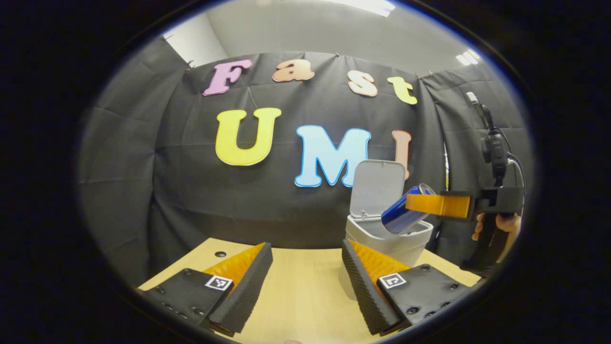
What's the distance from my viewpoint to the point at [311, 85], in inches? approx. 30.4 in
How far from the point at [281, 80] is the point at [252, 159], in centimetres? approx. 58.5 cm
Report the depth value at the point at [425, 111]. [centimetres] approx. 86.0 cm
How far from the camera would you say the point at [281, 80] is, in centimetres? approx. 76.0 cm
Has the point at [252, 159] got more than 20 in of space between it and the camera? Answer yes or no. yes
